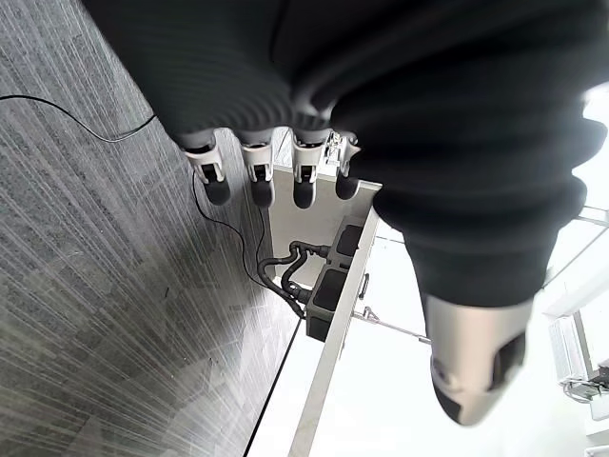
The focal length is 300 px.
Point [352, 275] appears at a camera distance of 111 centimetres.
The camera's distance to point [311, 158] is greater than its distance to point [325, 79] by 9 centimetres.
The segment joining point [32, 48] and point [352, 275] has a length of 102 centimetres.
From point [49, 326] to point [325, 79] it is 102 centimetres.
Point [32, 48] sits 58 centimetres from the camera.
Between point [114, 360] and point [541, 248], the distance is 129 centimetres.
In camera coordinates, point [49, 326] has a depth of 78 centimetres.
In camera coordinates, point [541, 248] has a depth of 6 centimetres.
